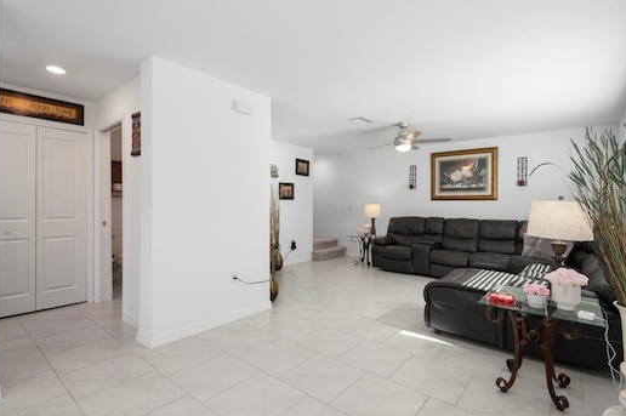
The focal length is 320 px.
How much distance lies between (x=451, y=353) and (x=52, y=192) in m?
4.65

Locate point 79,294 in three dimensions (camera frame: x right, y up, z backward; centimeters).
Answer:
(-288, -107, -416)

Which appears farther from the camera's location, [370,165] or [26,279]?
[370,165]

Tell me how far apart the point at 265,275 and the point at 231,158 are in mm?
1438

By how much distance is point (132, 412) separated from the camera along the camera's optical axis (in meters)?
1.96

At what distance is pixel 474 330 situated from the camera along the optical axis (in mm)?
2632

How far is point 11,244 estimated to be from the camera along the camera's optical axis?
3.69 metres

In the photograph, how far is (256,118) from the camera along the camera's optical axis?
3682 millimetres

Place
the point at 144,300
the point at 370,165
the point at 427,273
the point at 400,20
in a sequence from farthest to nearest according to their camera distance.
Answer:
the point at 370,165 → the point at 427,273 → the point at 144,300 → the point at 400,20

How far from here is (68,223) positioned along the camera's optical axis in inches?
160

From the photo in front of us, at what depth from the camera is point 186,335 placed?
3.06m

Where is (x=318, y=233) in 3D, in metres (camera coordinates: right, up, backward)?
(0.19, -0.70, -8.67)

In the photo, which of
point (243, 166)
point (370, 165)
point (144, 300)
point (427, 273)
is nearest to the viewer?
point (144, 300)

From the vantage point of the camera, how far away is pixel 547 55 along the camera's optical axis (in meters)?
2.48

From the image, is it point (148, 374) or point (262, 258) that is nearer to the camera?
point (148, 374)

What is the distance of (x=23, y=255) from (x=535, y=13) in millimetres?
5292

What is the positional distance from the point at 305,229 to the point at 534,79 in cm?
511

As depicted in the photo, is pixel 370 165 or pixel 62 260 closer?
pixel 62 260

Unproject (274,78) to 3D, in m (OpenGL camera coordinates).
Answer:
(-0.37, 1.31, -3.22)

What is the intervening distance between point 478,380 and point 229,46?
316 centimetres

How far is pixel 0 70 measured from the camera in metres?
3.23

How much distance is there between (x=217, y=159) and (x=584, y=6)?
3.13 meters

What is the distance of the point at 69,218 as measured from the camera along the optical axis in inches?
161
